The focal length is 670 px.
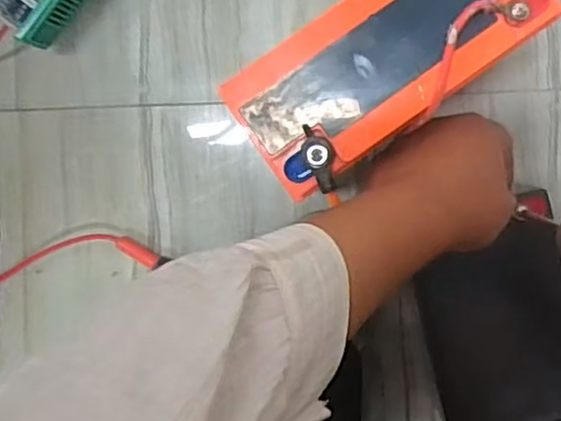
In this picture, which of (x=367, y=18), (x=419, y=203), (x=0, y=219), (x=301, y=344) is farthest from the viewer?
(x=0, y=219)

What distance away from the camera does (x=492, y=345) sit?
0.45 meters

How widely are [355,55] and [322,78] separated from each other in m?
0.02

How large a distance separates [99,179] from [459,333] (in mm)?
310

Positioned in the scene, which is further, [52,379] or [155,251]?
[155,251]

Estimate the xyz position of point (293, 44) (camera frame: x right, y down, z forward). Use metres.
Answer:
(0.007, -0.090, 0.355)

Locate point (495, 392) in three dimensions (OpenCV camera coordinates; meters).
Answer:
(0.145, 0.123, 0.447)

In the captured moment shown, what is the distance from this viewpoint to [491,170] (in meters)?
0.35

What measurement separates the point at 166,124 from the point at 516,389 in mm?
333

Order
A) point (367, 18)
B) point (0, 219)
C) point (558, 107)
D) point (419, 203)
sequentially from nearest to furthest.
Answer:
point (419, 203), point (367, 18), point (558, 107), point (0, 219)

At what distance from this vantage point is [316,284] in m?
0.26

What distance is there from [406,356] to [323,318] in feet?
1.04

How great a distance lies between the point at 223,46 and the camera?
0.54m

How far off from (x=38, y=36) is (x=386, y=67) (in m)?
0.28

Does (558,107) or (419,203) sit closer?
(419,203)

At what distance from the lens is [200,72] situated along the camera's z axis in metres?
0.55

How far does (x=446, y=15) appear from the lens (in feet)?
1.15

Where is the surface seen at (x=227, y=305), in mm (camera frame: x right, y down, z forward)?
(-16, 30, 222)

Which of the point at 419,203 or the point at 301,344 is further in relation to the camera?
the point at 419,203

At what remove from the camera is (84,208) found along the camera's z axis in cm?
56.7

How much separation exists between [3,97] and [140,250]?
0.553 feet

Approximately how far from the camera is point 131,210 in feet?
1.84

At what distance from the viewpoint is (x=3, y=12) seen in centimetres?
48.6
